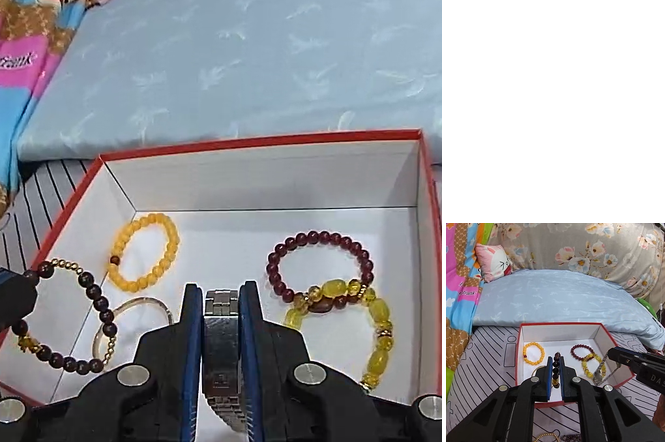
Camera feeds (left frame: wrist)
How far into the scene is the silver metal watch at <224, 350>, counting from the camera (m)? About 0.110 meters from the camera.
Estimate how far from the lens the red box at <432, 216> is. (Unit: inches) It's 6.9 inches away.
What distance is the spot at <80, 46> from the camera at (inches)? About 22.9 inches.
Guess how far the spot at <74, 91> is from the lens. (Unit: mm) The depth is 461 millimeters.
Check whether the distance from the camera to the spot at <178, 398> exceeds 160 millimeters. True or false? False
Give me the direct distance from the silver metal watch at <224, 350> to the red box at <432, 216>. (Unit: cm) About 12.4 centimeters apart.
